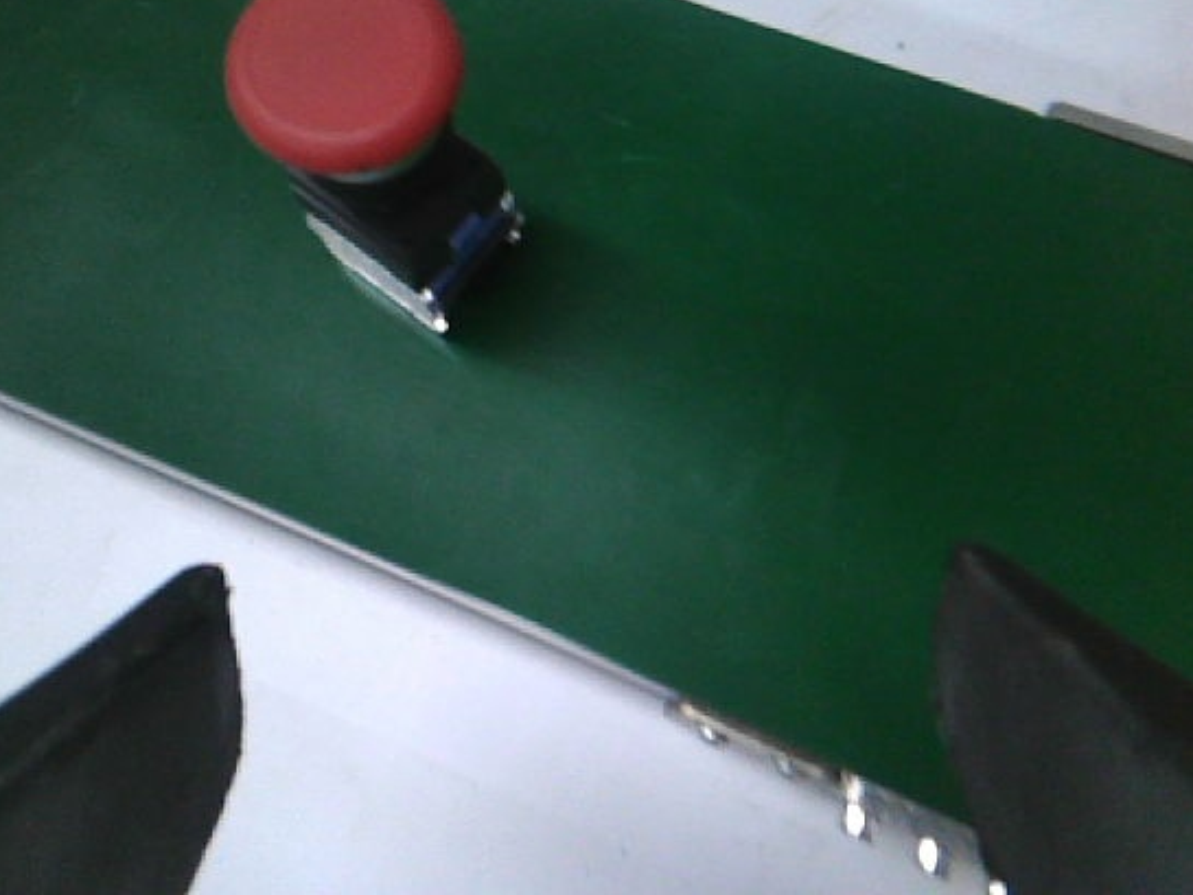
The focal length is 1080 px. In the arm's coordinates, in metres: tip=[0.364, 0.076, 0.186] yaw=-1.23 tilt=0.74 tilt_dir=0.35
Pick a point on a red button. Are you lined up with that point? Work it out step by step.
Red button: at (346, 57)
Going straight down, the gripper lands at: (615, 722)
Gap right in the image ~ -0.038 m
Gap up in the image ~ 0.090 m
Image right, in the arm's axes = (cos(yaw), sin(yaw)) = (cos(-1.23), sin(-1.23)) = (0.334, -0.942)
Image up, in the arm's axes = (-sin(yaw), cos(yaw)) = (0.942, 0.334)
Move = gap right * image right + gap up * image up = -0.038 * (0.334, -0.942) + 0.090 * (0.942, 0.334) = (0.072, 0.066) m
New position = tip + move = (0.364, 0.076) + (0.072, 0.066) = (0.436, 0.142) m
Distance to move = sqrt(0.072**2 + 0.066**2) = 0.098 m
Lined up (within 0.02 m)? 0.098 >= 0.02, so no
